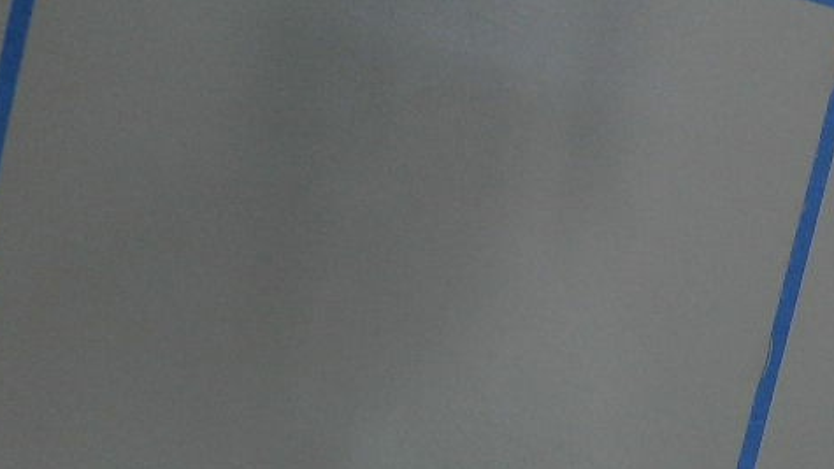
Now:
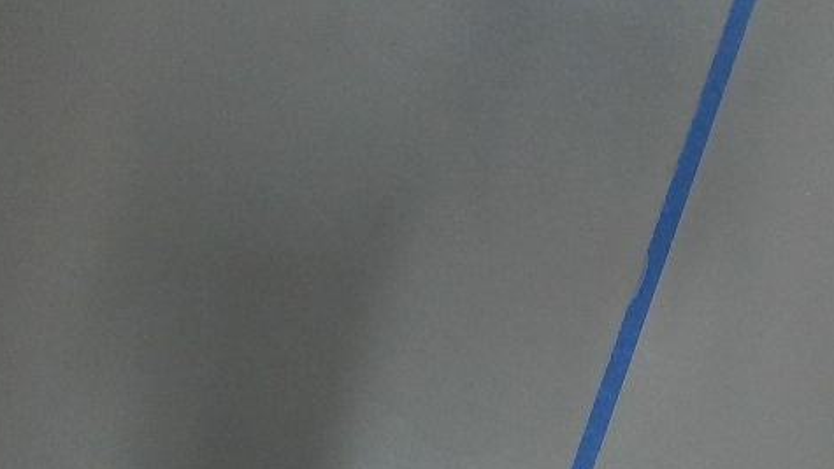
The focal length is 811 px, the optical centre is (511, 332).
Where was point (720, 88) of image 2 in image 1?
[821, 187]
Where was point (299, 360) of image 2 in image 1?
[482, 462]
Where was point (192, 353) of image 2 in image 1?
[388, 467]
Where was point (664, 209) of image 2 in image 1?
[782, 296]
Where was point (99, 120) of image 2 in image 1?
[287, 270]
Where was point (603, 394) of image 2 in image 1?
[743, 460]
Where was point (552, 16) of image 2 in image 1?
[674, 138]
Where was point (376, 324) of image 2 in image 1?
[546, 422]
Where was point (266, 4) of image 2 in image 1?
[426, 152]
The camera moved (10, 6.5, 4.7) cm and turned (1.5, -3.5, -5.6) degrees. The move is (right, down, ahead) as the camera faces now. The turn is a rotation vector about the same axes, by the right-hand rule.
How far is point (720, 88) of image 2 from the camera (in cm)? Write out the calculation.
Same point in image 1: (821, 187)
Lens distortion: small
Corrected for the turn = (821, 187) rotated by (-1.5, 3.5, 5.6) degrees = (890, 239)
Shift in x = 890 − 720 = 170 px
Pixels from centre = 890 − 511 = 379 px
Depth = (focal length × move right − pixels from centre × move ahead) / shift = (811 × 10 − 379 × 4.7) / 170 = (8110 − 1781.3) / 170 = 6328.7 / 170 = 37.2 cm
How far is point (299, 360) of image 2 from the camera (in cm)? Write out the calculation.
Same point in image 1: (482, 462)
Lens distortion: small
Corrected for the turn = (482, 462) rotated by (-1.5, 3.5, 5.6) degrees = (518, 483)
Shift in x = 518 − 299 = 219 px
Pixels from centre = 518 − 511 = 7 px
Depth = (focal length × move right − pixels from centre × move ahead) / shift = (811 × 10 − 7 × 4.7) / 219 = (8110 − 32.9) / 219 = 8077.1 / 219 = 36.9 cm
